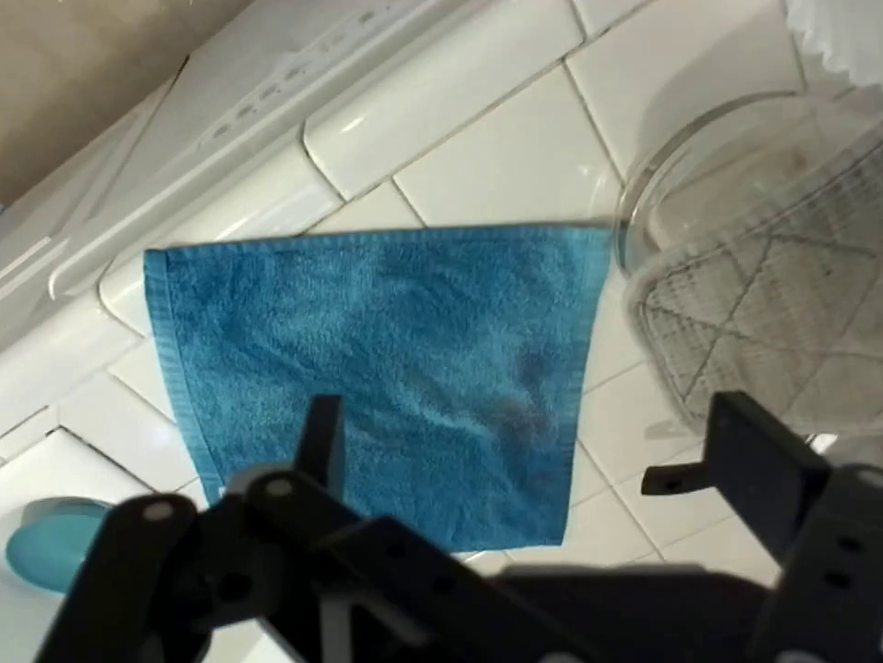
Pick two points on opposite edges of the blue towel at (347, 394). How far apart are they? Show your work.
Real size ≈ 28.6 cm
Edges: (171, 402), (582, 384)
Size in pixels = √((582 - 171)² + (402 - 384)²) = 411 px
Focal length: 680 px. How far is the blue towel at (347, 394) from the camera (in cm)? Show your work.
Depth = focal length × real size / size in pixels = 680 × 28.6 / 411 = 47.3 cm
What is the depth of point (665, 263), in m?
0.28
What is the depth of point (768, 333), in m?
0.29
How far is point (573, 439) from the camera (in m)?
0.52
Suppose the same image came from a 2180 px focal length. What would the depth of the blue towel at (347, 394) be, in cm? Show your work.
Depth = focal length × real size / size in pixels = 2180 × 28.6 / 411 = 151.7 cm
